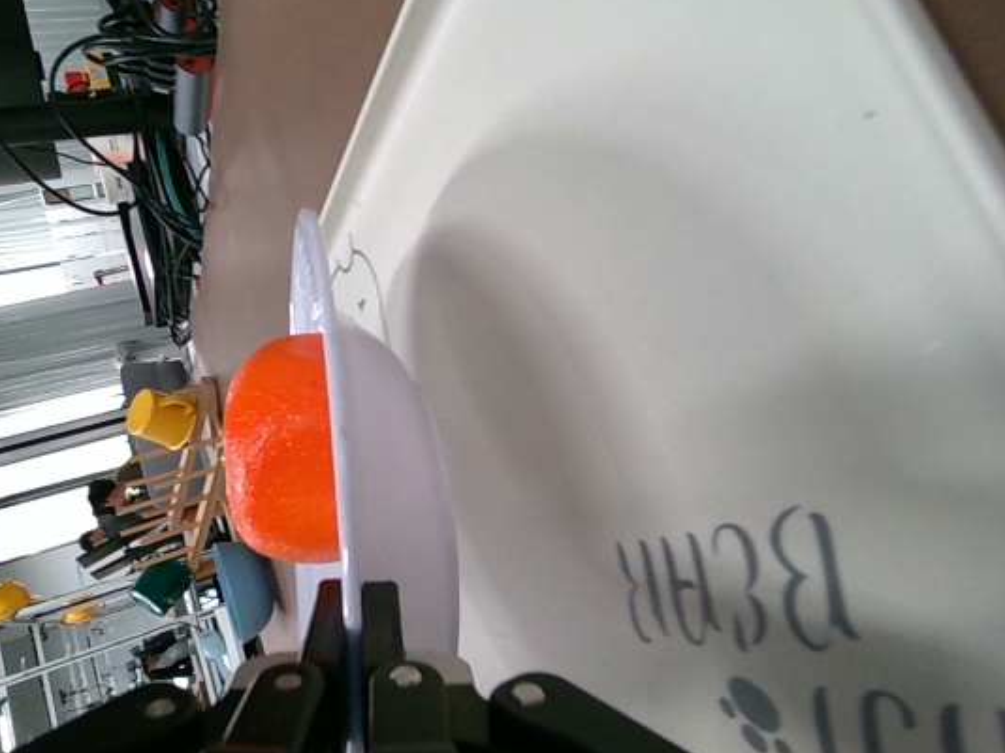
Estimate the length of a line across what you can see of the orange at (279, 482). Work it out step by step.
True span ≈ 6.2 cm
Opposite edges: (269, 343), (286, 560)
Apparent span = √((286 - 269)² + (560 - 343)²) = 218 px
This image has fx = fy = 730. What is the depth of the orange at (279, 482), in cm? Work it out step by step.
Distance from the camera = focal length · true span / apparent span = 730 · 6.2 / 218 = 20.8 cm
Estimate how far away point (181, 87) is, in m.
0.644
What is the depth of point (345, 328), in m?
0.192
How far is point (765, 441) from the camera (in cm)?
15.6
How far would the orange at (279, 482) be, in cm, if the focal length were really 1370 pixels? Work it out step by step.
Distance from the camera = focal length · true span / apparent span = 1370 · 6.2 / 218 = 39.0 cm
